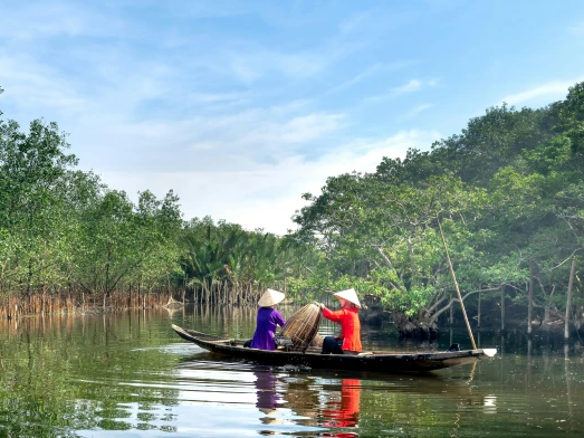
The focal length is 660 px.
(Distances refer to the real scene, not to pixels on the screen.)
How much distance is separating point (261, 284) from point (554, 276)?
82.6 ft

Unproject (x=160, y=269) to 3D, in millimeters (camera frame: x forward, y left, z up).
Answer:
(38153, 7686, -2968)

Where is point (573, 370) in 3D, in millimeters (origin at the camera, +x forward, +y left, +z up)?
(13452, -5419, -2937)

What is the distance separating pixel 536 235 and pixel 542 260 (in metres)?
1.20

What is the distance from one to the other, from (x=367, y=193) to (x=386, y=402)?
815 inches

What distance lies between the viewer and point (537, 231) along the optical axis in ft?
74.4

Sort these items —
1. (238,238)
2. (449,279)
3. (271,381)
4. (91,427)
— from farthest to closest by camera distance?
1. (238,238)
2. (449,279)
3. (271,381)
4. (91,427)

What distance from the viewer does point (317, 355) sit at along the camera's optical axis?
38.2ft

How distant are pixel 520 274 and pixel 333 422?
1608cm

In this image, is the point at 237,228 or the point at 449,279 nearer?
the point at 449,279

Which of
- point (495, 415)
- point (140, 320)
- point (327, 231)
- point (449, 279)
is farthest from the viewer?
point (327, 231)

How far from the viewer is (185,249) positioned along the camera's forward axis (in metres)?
44.4

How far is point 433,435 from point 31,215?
22.7m

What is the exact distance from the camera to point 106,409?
787 cm

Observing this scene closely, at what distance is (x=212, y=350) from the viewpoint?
13262 millimetres

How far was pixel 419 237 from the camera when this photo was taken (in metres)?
22.2

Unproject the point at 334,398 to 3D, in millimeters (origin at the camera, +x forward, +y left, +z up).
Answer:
(9146, -570, -2448)

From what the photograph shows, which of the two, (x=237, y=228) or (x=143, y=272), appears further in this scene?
(x=237, y=228)

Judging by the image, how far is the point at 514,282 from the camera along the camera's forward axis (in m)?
24.5

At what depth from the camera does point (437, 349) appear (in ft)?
61.0

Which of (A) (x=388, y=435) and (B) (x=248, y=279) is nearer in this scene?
(A) (x=388, y=435)

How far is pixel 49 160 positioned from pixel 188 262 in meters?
19.8

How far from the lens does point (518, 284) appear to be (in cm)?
2641
